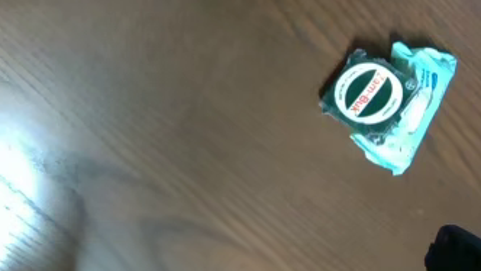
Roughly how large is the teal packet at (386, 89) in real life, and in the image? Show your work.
True size ~ 10.1 cm
Opposite edges: (359, 145), (407, 48)
Apparent size = sqrt((407 - 359)**2 + (145 - 48)**2) = 108 px
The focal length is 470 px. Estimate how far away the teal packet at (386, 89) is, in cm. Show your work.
Distance = focal length * true size / apparent size = 470 * 10.1 / 108 = 44.0 cm
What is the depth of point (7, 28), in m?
0.38
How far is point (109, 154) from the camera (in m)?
0.41
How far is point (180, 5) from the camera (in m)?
0.41
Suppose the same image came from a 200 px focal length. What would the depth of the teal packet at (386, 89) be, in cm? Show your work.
Distance = focal length * true size / apparent size = 200 * 10.1 / 108 = 18.7 cm
